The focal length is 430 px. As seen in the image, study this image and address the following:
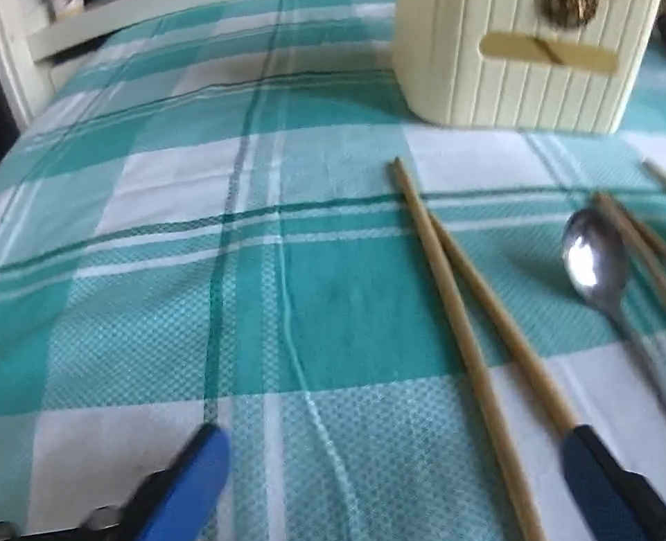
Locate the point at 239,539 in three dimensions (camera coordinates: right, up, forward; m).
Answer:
(-0.031, -0.079, 0.108)

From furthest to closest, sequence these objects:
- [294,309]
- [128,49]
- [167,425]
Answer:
[128,49] > [294,309] > [167,425]

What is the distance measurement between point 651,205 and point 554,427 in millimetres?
166

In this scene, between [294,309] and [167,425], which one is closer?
[167,425]

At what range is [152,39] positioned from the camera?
0.474 meters

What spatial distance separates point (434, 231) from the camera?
0.184m

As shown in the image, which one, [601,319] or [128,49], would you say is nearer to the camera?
[601,319]

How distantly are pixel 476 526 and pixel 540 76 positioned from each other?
0.802 feet

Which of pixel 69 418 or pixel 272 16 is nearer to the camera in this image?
pixel 69 418

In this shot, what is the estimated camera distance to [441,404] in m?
0.134

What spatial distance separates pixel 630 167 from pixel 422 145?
5.58 inches

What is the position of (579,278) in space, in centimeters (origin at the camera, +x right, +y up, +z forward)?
(10.1, -0.2, 15.5)

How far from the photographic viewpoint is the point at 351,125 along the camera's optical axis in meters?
0.260

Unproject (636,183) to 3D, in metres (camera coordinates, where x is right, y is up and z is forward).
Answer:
(0.186, 0.060, 0.215)

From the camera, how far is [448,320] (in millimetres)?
157

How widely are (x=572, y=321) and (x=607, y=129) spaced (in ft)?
0.600

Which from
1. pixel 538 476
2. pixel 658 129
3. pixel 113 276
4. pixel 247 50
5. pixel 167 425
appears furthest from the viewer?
pixel 247 50

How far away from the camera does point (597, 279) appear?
155 mm

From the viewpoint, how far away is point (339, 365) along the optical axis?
147mm

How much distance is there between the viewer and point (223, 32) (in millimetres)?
444

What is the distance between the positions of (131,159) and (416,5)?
202 mm

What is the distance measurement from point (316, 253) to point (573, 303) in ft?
0.367

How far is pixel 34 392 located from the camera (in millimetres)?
146
